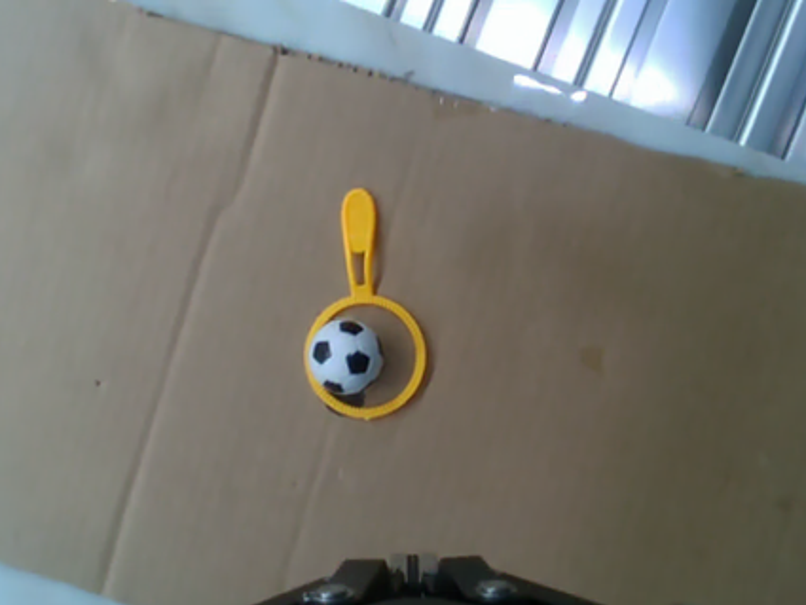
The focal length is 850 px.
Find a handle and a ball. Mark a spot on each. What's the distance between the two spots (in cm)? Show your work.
Handle: pixel (357, 201), depth ≈ 41.8 cm
Ball: pixel (344, 344), depth ≈ 38.7 cm
Difference in the image plane ≈ 6.9 cm
Depth difference = 41.8 - 38.7 = 3.1 cm
Straight-line distance = sqrt(difference in the image plane^2 + depth difference^2) = sqrt(6.9^2 + 3.1^2) = 7.6 cm
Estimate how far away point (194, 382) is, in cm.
42.7
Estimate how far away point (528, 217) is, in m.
0.413
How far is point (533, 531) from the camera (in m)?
0.412
